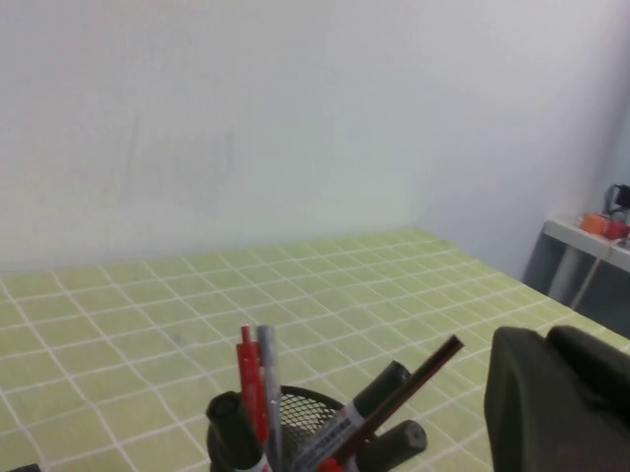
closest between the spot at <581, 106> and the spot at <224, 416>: the spot at <224, 416>
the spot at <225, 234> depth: 0.714 m
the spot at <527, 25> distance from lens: 0.945 m
